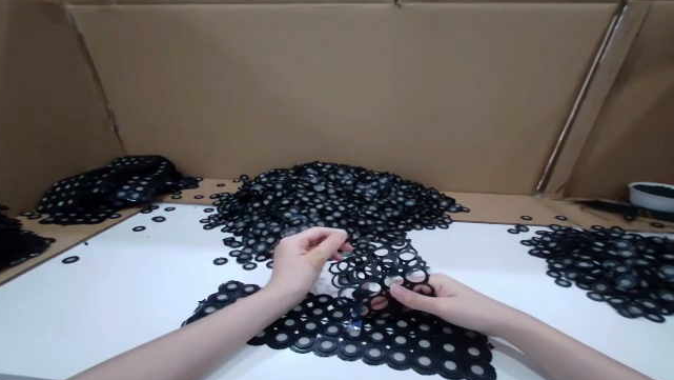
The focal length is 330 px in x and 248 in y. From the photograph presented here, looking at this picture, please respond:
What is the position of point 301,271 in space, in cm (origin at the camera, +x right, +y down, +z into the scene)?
(-3.5, 10.9, 32.2)

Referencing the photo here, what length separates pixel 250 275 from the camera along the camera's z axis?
40.9 cm

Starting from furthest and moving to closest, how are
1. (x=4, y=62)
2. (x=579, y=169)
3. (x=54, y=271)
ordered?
(x=579, y=169) > (x=4, y=62) > (x=54, y=271)

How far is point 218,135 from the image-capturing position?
30.06 inches

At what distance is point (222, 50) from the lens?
2.209ft

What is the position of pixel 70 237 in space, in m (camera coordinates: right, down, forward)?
(-0.405, 0.098, 0.499)

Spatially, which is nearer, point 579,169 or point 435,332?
point 435,332

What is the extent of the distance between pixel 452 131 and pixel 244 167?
46.9 cm

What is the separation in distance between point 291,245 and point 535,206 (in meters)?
0.542

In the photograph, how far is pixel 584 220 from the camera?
1.917 ft

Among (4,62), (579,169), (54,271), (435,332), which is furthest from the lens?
(579,169)

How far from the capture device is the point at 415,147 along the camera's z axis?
68.7 cm

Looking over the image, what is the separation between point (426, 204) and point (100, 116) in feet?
2.387

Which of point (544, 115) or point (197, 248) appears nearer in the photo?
point (197, 248)

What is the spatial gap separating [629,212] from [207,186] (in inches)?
33.85

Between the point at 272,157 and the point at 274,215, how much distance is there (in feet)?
0.947

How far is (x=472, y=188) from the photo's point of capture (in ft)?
2.317

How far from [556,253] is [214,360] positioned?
0.467 m

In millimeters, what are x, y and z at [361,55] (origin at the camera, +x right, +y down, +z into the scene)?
(46, -321, 631)

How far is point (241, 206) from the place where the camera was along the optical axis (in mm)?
576

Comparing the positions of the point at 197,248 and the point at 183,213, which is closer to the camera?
the point at 197,248

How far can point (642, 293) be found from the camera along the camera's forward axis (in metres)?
0.362

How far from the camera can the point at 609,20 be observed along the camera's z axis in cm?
56.3
